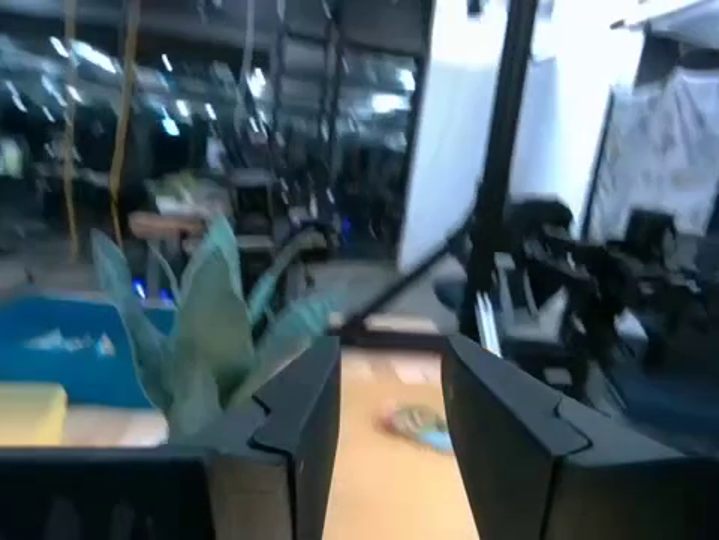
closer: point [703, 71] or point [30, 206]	Point [703, 71].
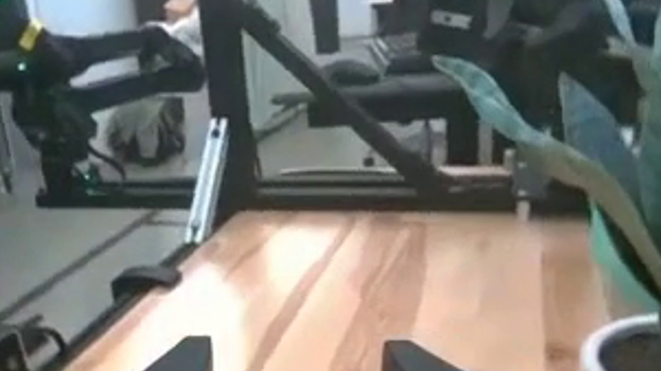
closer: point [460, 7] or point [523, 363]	Point [523, 363].
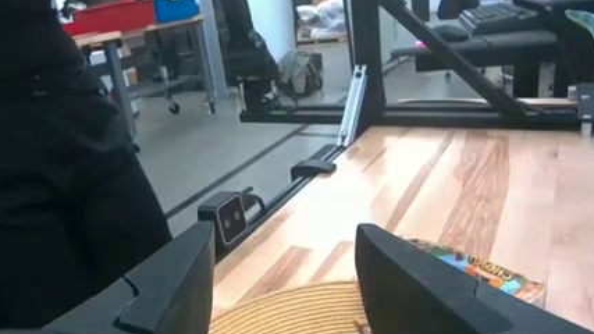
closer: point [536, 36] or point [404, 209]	Point [404, 209].
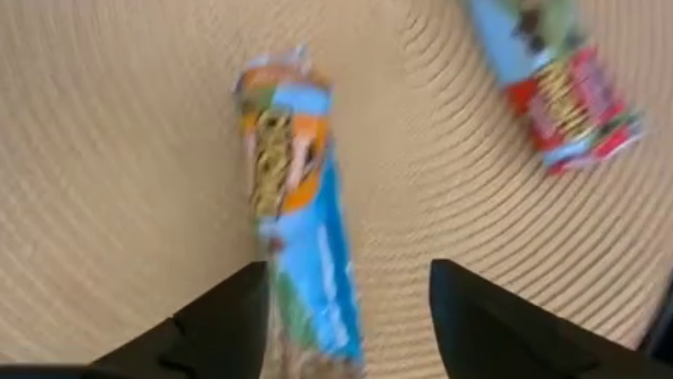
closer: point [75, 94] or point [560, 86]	Point [75, 94].
